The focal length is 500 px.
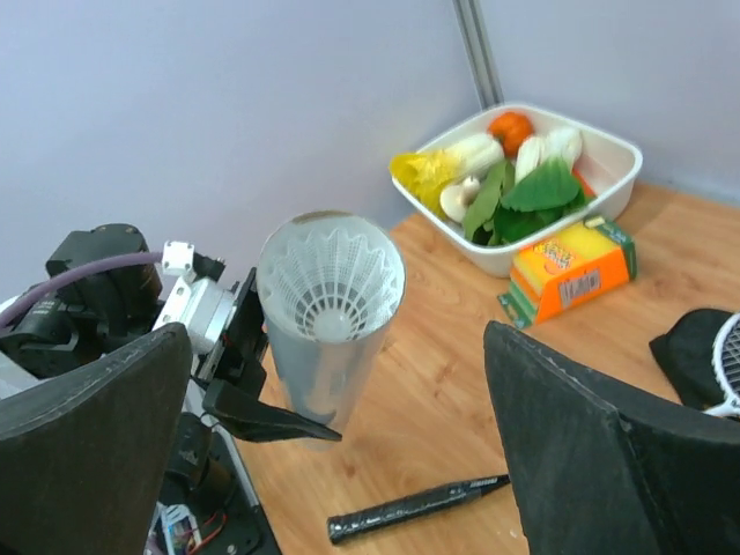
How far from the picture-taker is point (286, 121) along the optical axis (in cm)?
79.5

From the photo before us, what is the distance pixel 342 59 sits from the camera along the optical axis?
79.8 centimetres

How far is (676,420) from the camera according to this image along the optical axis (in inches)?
3.10

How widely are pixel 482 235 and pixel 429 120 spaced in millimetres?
317

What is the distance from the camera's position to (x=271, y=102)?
0.77 metres

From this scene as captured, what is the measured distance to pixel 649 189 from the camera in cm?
74.5

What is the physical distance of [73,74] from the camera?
2.048ft

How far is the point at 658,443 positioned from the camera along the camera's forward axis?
0.229 ft

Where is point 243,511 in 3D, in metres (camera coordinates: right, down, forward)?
(-0.158, 0.291, 0.605)

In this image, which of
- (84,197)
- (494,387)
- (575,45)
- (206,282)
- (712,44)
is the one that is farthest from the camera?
(575,45)

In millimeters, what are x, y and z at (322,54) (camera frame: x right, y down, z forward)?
(-77, -353, 779)

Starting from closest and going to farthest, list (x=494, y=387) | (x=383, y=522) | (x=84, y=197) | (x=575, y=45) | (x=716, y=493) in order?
(x=716, y=493) → (x=494, y=387) → (x=383, y=522) → (x=84, y=197) → (x=575, y=45)

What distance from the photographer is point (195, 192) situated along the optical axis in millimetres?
770

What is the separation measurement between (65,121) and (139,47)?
14.2cm

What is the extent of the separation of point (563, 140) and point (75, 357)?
71.0 centimetres

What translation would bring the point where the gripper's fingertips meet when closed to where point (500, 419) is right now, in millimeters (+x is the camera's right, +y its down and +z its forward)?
(51, 22, -11)

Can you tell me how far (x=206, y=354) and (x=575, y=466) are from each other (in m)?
0.29

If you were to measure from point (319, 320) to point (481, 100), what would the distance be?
856 mm

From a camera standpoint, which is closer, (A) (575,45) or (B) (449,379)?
(B) (449,379)

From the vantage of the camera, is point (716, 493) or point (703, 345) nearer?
point (716, 493)

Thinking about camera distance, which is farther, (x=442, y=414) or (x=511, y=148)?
(x=511, y=148)

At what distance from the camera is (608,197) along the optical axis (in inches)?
25.74

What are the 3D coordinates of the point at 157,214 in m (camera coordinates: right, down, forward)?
(-0.333, -0.099, 0.754)

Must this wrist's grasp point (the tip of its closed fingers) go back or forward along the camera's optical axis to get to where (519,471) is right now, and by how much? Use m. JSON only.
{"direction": "back", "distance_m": 0.026}

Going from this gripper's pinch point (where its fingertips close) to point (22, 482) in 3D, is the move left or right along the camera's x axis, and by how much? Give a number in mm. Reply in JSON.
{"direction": "left", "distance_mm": 35}

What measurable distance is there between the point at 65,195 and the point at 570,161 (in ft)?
2.43

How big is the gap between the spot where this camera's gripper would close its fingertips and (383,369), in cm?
55.8
